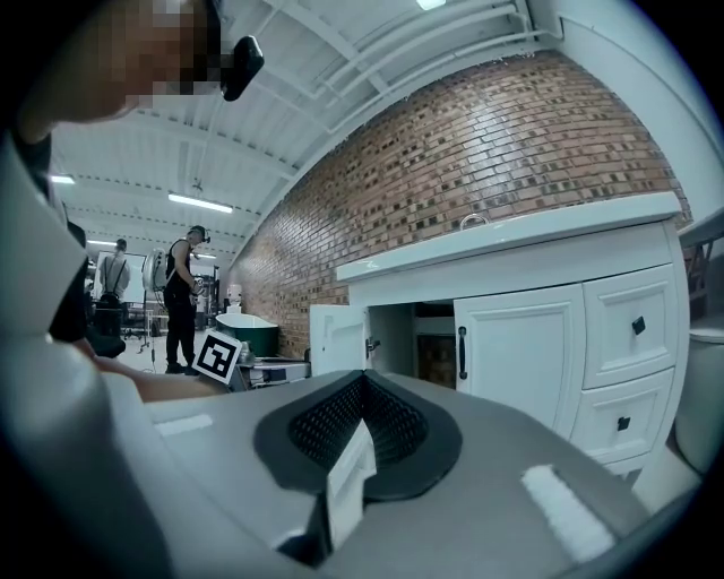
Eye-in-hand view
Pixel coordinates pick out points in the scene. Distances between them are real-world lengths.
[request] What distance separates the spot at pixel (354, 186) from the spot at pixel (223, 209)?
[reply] approximately 2.932 m
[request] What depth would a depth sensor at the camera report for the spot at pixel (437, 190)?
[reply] approximately 0.843 m
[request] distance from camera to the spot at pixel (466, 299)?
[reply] approximately 0.351 m
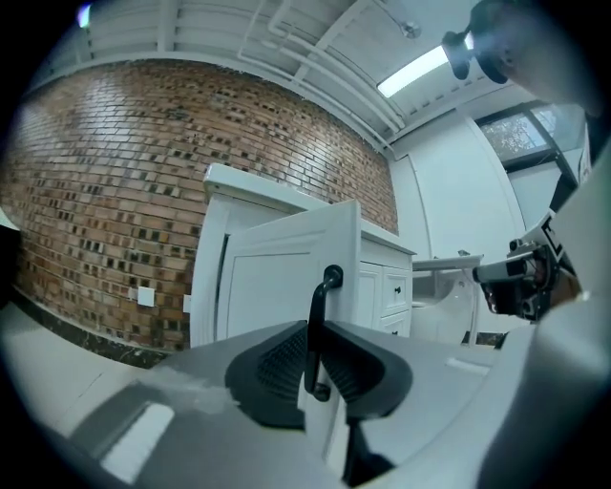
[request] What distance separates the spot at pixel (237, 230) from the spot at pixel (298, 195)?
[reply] approximately 0.171 m
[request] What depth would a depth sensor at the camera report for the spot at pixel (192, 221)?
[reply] approximately 0.603 m
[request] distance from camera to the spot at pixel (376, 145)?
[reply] approximately 1.699 m
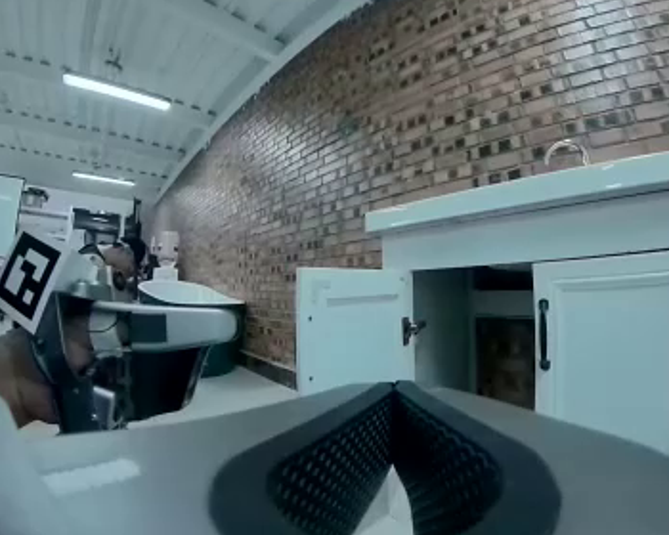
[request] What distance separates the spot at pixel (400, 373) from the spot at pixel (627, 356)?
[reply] approximately 0.427 m
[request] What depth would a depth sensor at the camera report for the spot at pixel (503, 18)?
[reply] approximately 0.793 m
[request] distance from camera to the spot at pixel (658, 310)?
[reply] approximately 0.264 m
